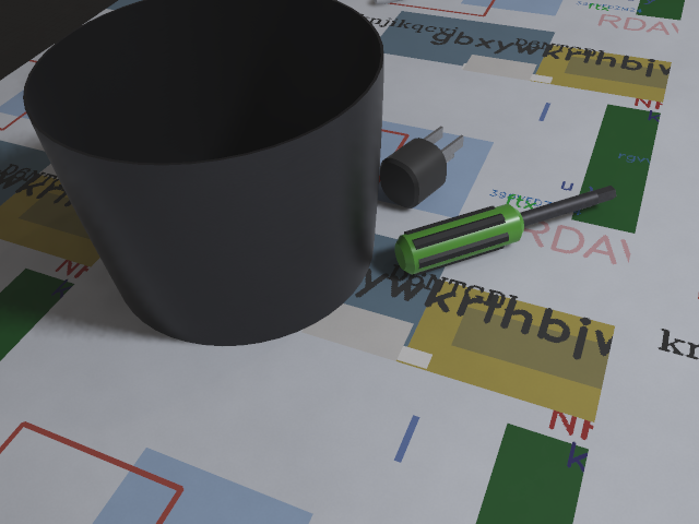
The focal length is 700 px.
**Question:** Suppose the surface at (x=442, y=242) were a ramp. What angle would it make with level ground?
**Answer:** 53 deg.

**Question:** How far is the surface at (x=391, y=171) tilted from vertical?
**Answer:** 0 deg.

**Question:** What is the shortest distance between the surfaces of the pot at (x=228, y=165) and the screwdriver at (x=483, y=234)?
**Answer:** 1 cm.

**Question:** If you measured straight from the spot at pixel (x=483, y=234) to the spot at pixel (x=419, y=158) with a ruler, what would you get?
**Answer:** 5 cm.

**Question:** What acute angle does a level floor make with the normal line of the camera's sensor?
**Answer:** 44 deg.

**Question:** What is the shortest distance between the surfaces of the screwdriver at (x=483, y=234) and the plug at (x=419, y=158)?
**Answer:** 2 cm.

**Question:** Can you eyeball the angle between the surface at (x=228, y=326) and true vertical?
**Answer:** 5 deg.

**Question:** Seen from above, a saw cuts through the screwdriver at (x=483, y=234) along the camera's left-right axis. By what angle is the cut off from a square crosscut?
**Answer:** 72 deg.

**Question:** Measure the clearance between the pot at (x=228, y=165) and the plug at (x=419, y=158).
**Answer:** 1 cm.

